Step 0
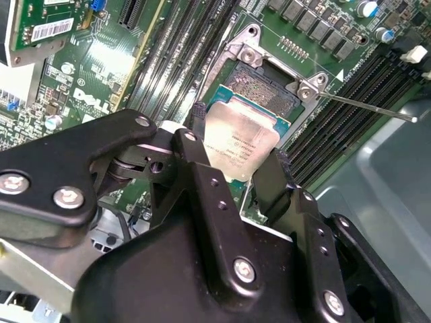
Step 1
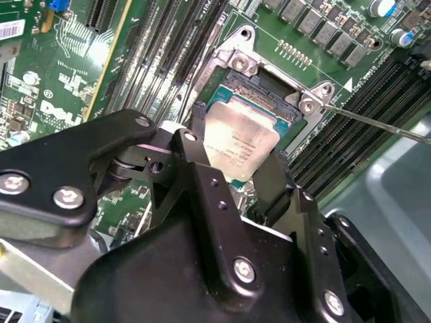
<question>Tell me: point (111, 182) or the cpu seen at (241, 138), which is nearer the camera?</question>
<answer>point (111, 182)</answer>
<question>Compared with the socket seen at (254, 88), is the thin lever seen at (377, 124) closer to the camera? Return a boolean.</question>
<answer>true</answer>
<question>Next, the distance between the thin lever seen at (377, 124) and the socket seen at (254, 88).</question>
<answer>about 2.5 inches</answer>
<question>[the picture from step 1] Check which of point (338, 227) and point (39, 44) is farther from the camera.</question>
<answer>point (39, 44)</answer>
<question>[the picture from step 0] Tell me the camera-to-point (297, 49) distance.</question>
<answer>about 6.6 inches</answer>
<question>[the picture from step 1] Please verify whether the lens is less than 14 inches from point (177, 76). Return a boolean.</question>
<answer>true</answer>
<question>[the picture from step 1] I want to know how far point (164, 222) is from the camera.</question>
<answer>about 2.9 inches</answer>
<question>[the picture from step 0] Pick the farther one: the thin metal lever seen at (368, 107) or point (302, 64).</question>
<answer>point (302, 64)</answer>
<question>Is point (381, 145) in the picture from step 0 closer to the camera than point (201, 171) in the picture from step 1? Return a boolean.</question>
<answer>false</answer>
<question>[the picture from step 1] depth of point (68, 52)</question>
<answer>about 5.7 inches</answer>
